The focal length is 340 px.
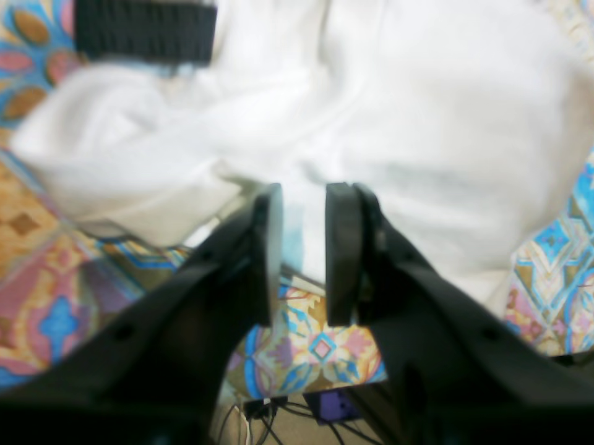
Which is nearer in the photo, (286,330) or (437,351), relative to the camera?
(437,351)

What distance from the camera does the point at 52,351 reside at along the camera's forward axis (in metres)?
0.15

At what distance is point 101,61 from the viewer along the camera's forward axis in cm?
14.8

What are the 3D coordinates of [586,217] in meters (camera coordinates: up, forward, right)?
(0.004, 0.255, 0.232)

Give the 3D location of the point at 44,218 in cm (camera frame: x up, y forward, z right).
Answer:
(0.2, 14.9, -10.8)

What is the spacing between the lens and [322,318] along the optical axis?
0.614 ft

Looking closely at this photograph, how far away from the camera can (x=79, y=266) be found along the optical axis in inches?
6.03

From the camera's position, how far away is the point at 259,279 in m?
0.09

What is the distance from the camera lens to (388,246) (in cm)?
8.9

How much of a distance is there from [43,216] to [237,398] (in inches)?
4.89

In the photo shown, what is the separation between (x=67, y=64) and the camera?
0.15 m

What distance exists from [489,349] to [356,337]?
0.14 meters

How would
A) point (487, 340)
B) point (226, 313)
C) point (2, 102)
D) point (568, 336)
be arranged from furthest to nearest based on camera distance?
point (568, 336)
point (2, 102)
point (226, 313)
point (487, 340)

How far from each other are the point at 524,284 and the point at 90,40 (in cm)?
29.5

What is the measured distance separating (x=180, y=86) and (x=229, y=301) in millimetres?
106

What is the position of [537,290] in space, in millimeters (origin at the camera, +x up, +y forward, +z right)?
(-51, 239, 179)

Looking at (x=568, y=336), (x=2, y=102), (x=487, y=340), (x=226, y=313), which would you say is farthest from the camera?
(x=568, y=336)

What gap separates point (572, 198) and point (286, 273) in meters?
0.24

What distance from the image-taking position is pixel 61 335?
15.1cm

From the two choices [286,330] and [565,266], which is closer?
[286,330]

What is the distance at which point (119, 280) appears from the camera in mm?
158

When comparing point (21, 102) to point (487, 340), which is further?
point (21, 102)

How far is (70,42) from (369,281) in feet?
0.53
